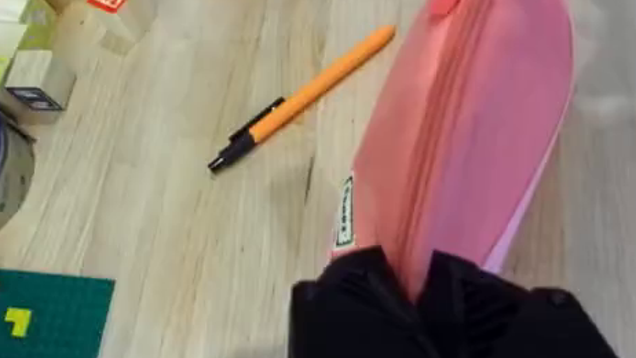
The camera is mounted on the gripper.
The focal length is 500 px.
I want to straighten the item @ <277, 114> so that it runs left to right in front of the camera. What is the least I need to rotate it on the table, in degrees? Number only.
37
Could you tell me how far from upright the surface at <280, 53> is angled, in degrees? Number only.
90
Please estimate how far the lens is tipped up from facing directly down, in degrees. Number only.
25
